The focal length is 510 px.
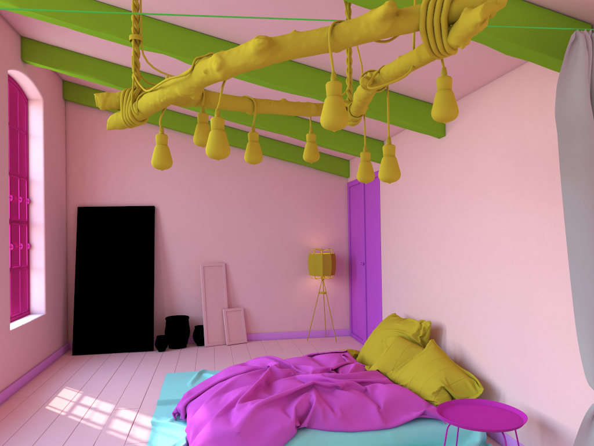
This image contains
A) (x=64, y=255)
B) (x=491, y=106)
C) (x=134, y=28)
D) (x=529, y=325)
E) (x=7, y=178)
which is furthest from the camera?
(x=64, y=255)

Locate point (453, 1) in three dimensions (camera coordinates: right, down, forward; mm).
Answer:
(529, -768, 1740)

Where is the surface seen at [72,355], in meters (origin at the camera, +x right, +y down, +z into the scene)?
(-3.27, 1.84, 7.51)

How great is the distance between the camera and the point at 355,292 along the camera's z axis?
8383 mm

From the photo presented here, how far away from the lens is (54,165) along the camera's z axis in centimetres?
739

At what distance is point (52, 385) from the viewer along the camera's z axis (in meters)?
6.01

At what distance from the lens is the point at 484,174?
4.34m

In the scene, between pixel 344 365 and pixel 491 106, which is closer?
pixel 491 106

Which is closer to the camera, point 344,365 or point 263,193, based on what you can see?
point 344,365

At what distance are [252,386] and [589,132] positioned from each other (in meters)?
3.09

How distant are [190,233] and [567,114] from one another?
6.33 m

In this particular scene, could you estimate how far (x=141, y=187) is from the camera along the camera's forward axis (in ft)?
26.7

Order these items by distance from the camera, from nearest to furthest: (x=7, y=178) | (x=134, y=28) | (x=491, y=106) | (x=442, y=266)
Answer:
(x=134, y=28), (x=491, y=106), (x=442, y=266), (x=7, y=178)

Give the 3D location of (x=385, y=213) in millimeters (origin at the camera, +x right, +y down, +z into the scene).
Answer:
(1173, -198, 6823)

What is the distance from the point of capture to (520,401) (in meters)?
3.88

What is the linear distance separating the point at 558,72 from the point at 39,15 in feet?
13.6

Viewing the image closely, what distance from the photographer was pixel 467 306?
184 inches

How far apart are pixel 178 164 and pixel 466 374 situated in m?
5.58

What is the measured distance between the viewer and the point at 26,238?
6.82m

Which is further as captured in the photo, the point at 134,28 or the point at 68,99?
the point at 68,99

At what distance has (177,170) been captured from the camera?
8228 millimetres

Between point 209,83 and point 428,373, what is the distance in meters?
3.30

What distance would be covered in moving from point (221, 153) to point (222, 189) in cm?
632
